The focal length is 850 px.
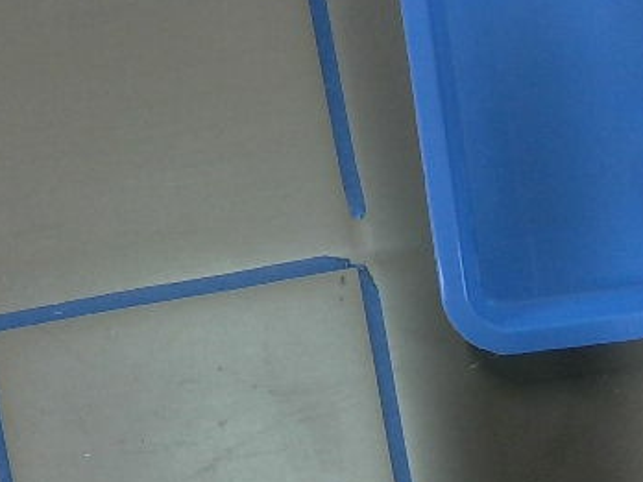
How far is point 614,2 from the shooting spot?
0.48 meters

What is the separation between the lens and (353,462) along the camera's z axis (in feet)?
1.67

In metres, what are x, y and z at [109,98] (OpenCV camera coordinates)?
(-0.126, -0.085, 0.517)

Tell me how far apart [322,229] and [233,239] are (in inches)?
2.10

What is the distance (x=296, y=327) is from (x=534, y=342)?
0.14 metres

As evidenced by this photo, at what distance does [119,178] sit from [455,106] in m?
0.20

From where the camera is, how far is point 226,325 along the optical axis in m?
0.51

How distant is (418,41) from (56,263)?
253mm

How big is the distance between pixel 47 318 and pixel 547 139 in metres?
0.32

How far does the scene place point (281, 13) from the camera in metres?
0.50

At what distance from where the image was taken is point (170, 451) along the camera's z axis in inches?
20.51

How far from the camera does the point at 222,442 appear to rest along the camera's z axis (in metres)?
0.52

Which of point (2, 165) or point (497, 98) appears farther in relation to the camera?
point (2, 165)

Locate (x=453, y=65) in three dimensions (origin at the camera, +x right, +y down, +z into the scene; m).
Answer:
(0.077, -0.102, 0.494)

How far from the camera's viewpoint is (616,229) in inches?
19.21

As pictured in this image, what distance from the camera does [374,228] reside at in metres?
0.50

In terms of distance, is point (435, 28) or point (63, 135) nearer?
point (435, 28)

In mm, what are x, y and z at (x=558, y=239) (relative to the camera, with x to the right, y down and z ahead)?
(138, -1, 492)

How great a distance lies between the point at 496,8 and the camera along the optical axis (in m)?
0.49

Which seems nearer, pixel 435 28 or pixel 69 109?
pixel 435 28

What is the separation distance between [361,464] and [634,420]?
0.532ft
